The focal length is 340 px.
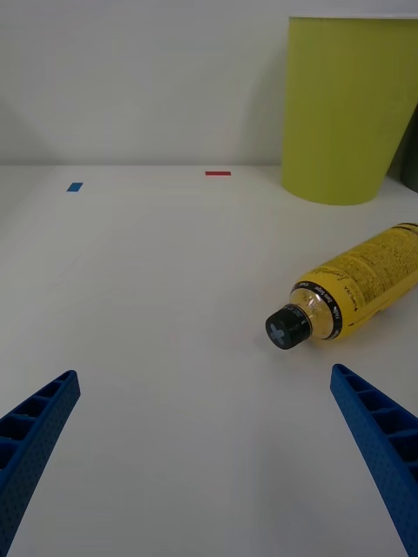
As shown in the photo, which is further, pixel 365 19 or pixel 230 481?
pixel 365 19

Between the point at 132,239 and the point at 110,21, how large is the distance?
1.174ft

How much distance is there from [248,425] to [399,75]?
1.404ft

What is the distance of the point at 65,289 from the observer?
363 millimetres

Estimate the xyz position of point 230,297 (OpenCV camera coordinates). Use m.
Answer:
(0.023, 0.017, 0.354)

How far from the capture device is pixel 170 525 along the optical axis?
0.649ft

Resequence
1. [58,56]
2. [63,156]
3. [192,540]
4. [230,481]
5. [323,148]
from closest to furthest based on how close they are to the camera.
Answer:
[192,540] → [230,481] → [323,148] → [58,56] → [63,156]

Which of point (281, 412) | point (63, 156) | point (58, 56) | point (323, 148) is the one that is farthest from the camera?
point (63, 156)

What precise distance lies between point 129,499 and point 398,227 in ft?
1.100

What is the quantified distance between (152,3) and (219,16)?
10.2 centimetres

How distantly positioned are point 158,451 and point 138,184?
458mm

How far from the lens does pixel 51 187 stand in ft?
1.880

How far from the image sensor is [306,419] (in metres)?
0.249

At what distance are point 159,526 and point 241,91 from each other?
60.7 cm

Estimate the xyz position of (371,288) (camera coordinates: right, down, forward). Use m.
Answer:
(0.135, 0.007, 0.281)

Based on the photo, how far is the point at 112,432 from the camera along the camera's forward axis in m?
0.241

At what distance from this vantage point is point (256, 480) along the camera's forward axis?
8.52 inches

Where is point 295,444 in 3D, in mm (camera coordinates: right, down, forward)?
(61, 113, 235)

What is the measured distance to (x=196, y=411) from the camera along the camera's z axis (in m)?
0.255

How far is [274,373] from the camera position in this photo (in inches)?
11.03

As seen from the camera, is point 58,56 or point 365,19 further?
point 58,56

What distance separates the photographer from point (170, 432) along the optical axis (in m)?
0.242

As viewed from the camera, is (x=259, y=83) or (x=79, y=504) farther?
(x=259, y=83)
